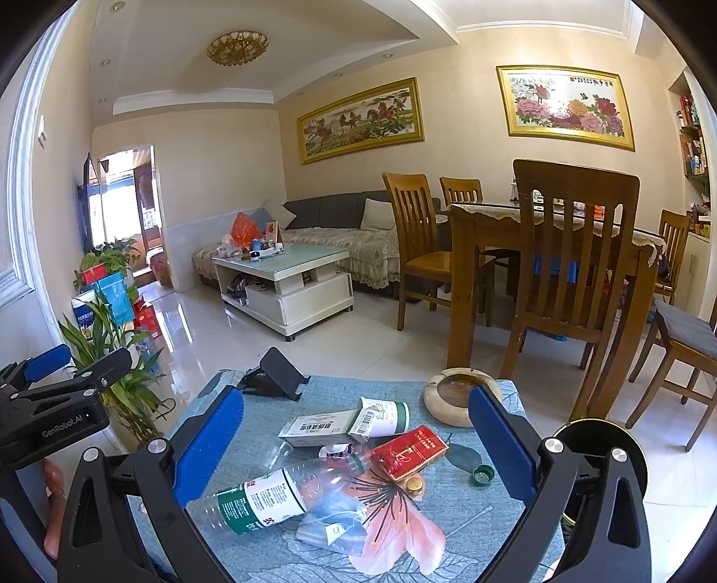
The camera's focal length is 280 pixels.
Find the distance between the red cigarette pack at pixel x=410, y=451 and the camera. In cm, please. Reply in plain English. The red cigarette pack at pixel x=410, y=451 sits about 34.3 cm away.
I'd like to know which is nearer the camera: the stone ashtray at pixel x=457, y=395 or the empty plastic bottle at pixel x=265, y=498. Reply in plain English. The empty plastic bottle is nearer.
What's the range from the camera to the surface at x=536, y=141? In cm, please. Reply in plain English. The depth is 157.3 cm.
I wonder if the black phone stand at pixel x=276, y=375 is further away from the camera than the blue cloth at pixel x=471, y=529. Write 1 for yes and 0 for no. 1
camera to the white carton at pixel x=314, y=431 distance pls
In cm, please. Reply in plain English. The depth is 35.0 cm.
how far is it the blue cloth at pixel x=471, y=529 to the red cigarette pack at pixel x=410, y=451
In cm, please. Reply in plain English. ~14.7 cm
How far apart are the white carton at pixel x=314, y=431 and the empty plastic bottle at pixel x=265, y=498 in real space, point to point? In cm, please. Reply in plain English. ~12.6 cm
